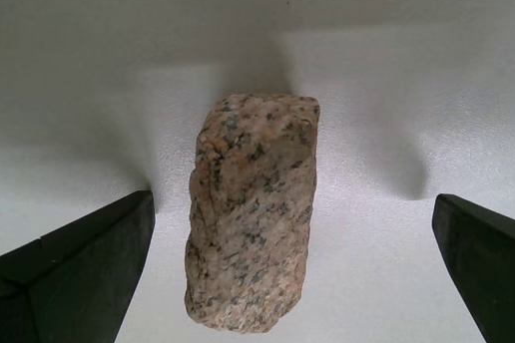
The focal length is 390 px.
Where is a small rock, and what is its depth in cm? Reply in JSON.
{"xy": [253, 178], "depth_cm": 7.7}
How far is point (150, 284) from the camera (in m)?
0.14
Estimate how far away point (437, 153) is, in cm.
12.2
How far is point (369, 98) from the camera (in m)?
0.11
